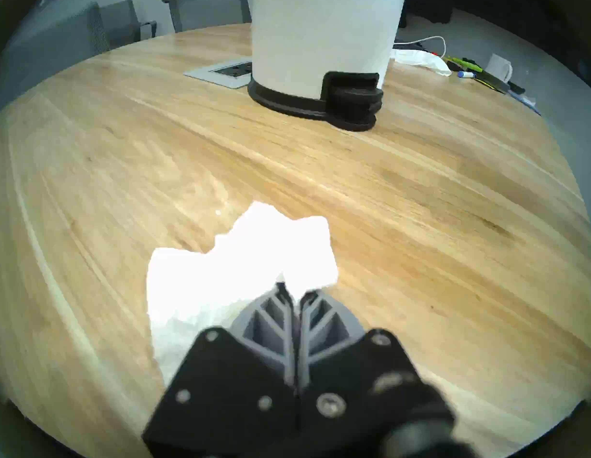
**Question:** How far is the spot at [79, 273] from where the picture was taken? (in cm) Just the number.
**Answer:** 11

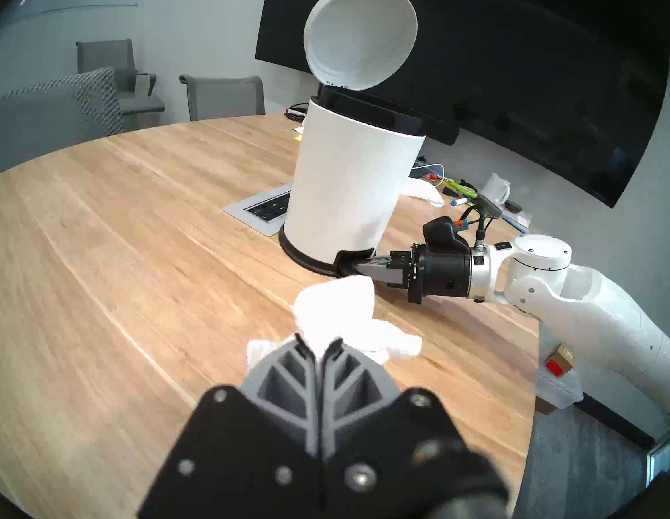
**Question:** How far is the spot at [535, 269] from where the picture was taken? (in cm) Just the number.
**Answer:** 33

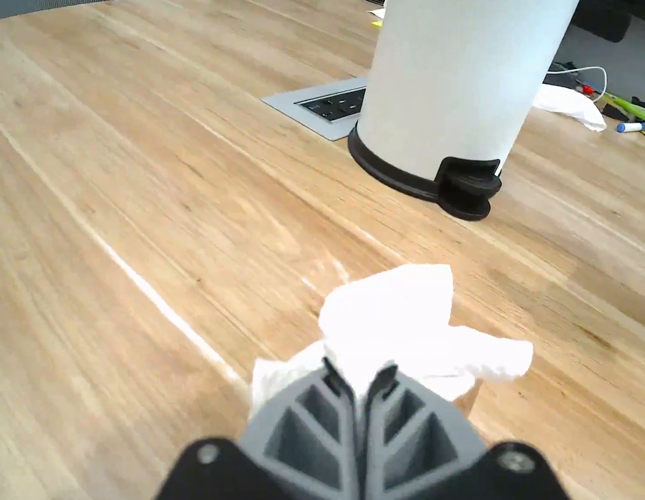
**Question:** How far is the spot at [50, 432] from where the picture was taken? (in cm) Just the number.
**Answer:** 20

